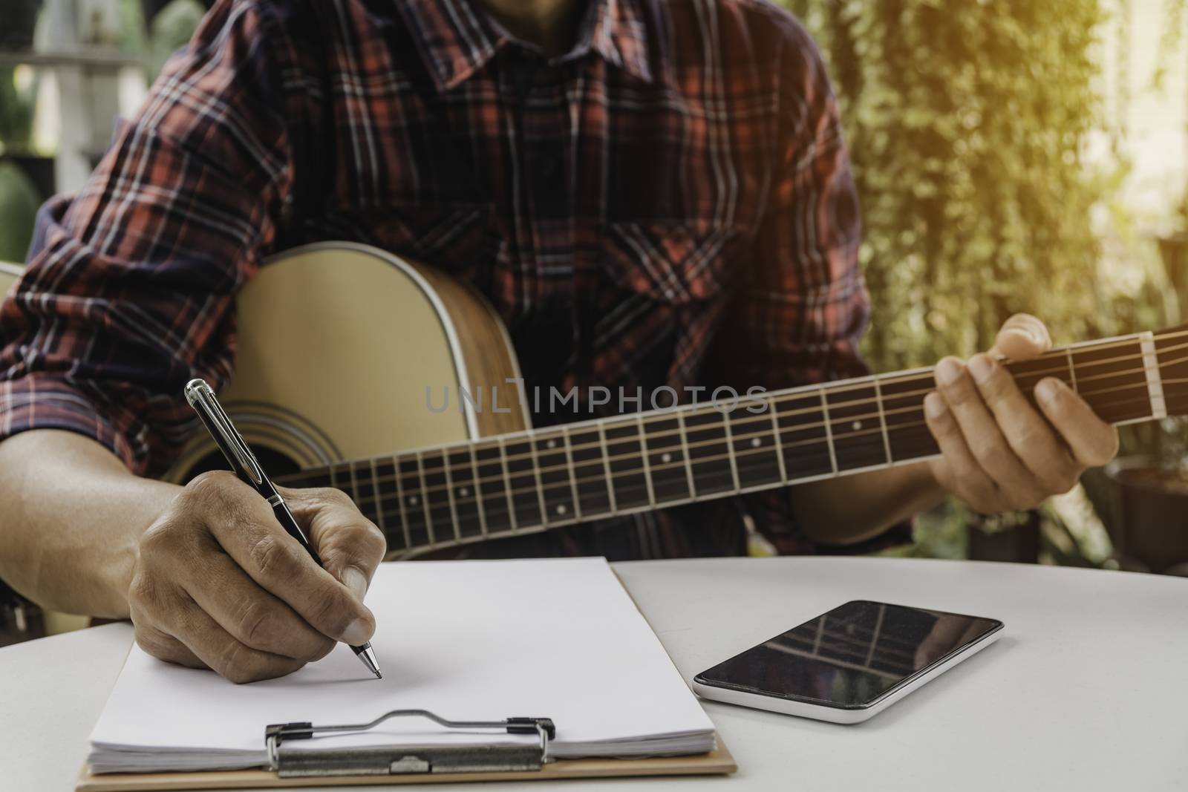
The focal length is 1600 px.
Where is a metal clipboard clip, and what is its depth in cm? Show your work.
Pixel: (407, 753)
Edges: (269, 753), (546, 746)
Size in the image = sqrt((546 - 269)^2 + (753 - 746)^2) = 277 px
True size ≈ 9.3 cm
Distance = focal length * true size / size in the image = 1600 * 9.3 / 277 = 53.7 cm
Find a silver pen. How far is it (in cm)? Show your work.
Pixel: (255, 477)
Edges: (190, 380), (383, 675)
Size in the image = sqrt((383 - 190)^2 + (675 - 380)^2) = 353 px
True size ≈ 13.7 cm
Distance = focal length * true size / size in the image = 1600 * 13.7 / 353 = 62.1 cm
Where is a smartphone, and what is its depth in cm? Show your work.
Pixel: (847, 661)
Edges: (698, 692), (1002, 629)
Size in the image = sqrt((1002 - 698)^2 + (692 - 629)^2) = 310 px
True size ≈ 12.1 cm
Distance = focal length * true size / size in the image = 1600 * 12.1 / 310 = 62.5 cm
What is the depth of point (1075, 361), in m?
0.822
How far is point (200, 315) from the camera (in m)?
0.928
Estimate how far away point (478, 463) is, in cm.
89.5
